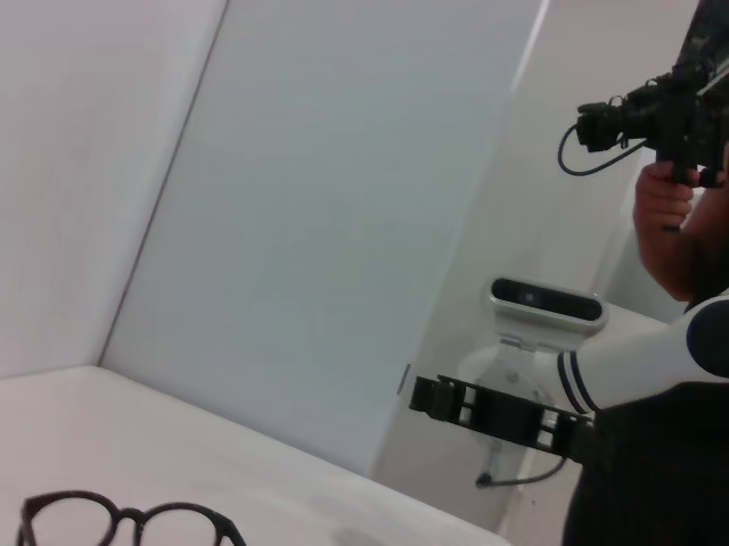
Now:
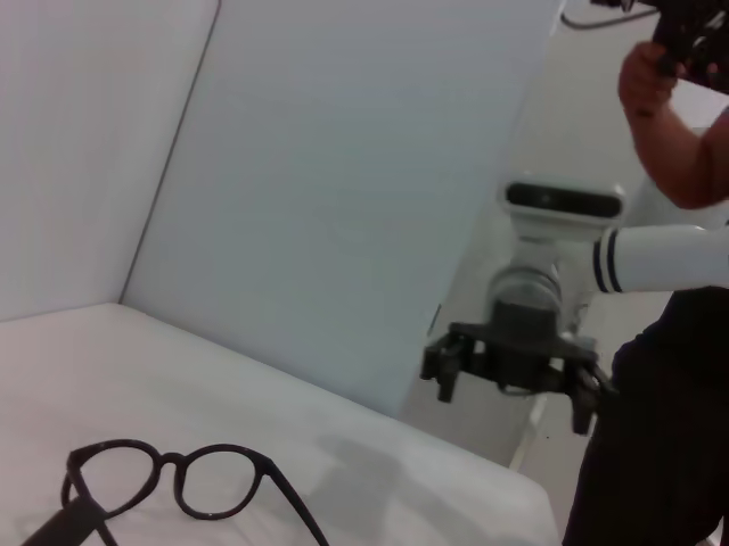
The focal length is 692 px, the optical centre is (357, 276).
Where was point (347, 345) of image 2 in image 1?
[319, 405]
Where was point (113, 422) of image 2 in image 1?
[78, 480]
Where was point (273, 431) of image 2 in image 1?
[239, 490]
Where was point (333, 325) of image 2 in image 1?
[305, 386]
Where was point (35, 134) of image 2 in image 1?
[16, 204]
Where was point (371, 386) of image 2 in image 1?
[343, 446]
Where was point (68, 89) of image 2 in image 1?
[49, 162]
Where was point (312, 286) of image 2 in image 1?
[285, 347]
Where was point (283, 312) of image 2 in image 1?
[256, 373]
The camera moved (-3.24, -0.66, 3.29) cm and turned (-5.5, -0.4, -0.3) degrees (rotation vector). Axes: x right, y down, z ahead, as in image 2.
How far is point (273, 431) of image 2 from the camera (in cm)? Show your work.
Match in image 1: (239, 490)
Lens distortion: small
Corrected for the turn = (239, 490) rotated by (5.5, 0.4, 0.3) degrees = (246, 418)
Disparity in x = 246 - 273 = -27 px
Pixels from centre = 246 - 357 = -111 px
Depth = (focal length * move right - pixels from centre * move ahead) / disparity = (692 * (-3.24) - (-111) * 3.29) / (-27) = (-2242.08 - (-365.19)) / (-27) = -1876.89 / (-27) = 69.5 cm
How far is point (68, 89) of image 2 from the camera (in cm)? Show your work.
Match in image 1: (49, 162)
Lens distortion: small
Corrected for the turn = (49, 162) rotated by (5.5, 0.4, 0.3) degrees = (49, 91)
Disparity in x = 49 - 68 = -19 px
Pixels from centre = 49 - 357 = -308 px
Depth = (focal length * move right - pixels from centre * move ahead) / disparity = (692 * (-3.24) - (-308) * 3.29) / (-19) = (-2242.08 - (-1013.32)) / (-19) = -1228.76 / (-19) = 64.7 cm
